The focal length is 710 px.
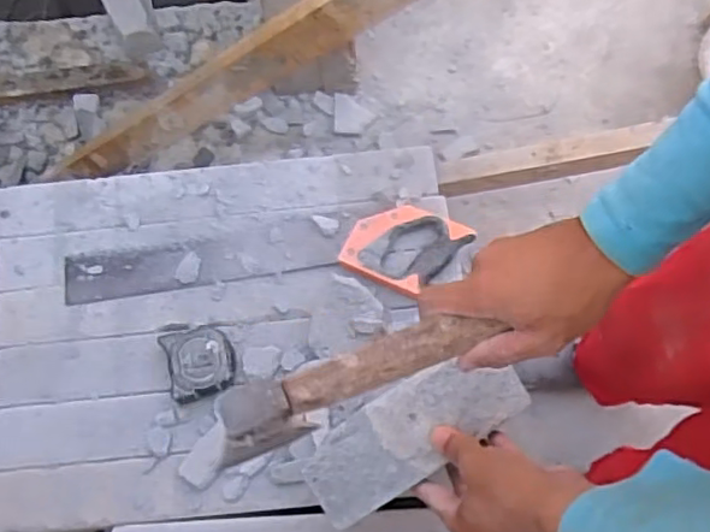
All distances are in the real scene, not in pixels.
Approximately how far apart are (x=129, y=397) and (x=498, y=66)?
97.0 cm

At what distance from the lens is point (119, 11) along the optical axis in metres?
1.393

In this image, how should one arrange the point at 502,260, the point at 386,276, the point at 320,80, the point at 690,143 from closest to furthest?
the point at 690,143
the point at 502,260
the point at 386,276
the point at 320,80

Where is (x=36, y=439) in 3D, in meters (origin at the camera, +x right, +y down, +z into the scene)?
(-0.370, 0.202, 0.832)

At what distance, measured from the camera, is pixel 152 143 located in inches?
41.78

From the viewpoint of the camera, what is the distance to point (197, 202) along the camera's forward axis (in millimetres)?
934

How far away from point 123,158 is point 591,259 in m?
0.846

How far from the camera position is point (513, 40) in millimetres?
1442

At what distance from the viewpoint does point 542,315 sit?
0.460m

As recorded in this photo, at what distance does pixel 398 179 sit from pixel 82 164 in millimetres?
536

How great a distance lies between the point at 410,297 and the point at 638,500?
0.495 metres

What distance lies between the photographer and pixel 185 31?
1.449 m

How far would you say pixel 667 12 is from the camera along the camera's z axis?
1491mm

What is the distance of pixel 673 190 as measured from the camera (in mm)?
415

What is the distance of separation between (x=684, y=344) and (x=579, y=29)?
3.238 ft

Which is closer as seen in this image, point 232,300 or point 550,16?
point 232,300

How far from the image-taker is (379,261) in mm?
896

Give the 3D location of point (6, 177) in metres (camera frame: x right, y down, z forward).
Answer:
(-0.658, -0.167, 1.350)

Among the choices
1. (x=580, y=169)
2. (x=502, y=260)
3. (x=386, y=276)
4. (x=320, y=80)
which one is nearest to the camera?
(x=502, y=260)

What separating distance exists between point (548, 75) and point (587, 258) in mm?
1061

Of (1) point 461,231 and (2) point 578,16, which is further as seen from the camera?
(2) point 578,16

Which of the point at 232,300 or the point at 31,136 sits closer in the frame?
the point at 232,300

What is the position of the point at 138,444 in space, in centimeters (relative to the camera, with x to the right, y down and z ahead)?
(-25.2, 20.9, 83.4)
